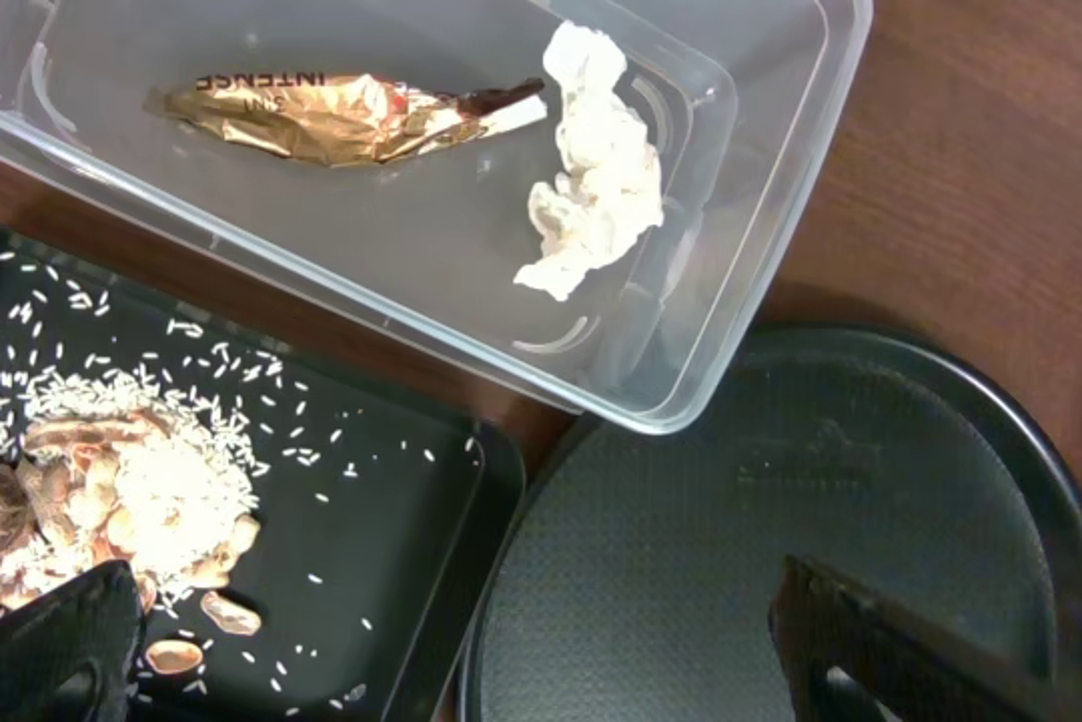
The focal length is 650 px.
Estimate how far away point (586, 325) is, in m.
0.32
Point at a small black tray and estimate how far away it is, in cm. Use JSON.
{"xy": [405, 534], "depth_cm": 31.2}
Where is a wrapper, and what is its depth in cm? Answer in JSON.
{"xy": [325, 119], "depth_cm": 27.8}
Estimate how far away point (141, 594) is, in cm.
28.7
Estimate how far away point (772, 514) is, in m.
0.34
